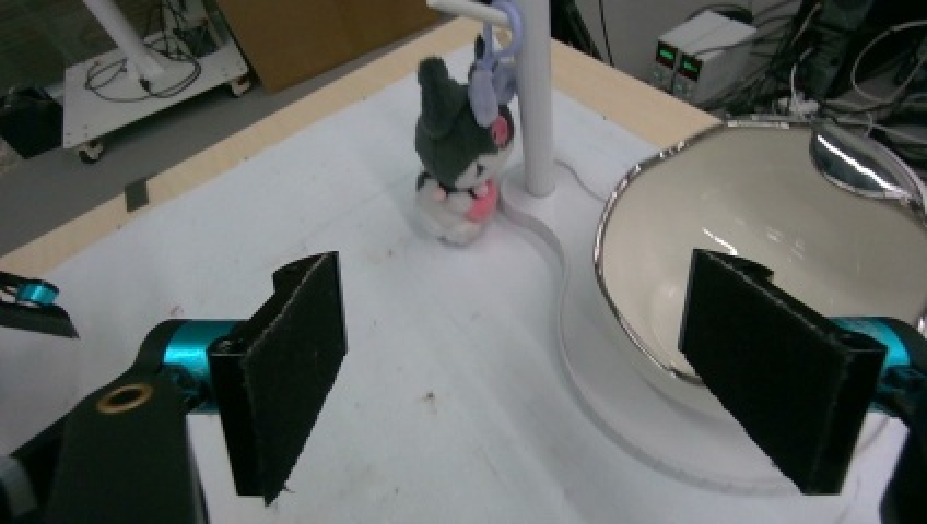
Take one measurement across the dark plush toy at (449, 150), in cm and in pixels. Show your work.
True span ≈ 5.5 cm
Opposite edges: (415, 149), (507, 153)
Span in pixels = √((507 - 415)² + (153 - 149)²) = 92 px
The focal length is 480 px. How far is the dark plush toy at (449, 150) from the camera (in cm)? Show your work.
Depth = focal length × true span / span in pixels = 480 × 5.5 / 92 = 28.7 cm
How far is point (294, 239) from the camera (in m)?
0.37
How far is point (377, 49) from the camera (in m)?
1.87
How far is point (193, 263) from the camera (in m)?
0.37
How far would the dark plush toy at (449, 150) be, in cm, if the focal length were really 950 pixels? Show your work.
Depth = focal length × true span / span in pixels = 950 × 5.5 / 92 = 56.8 cm
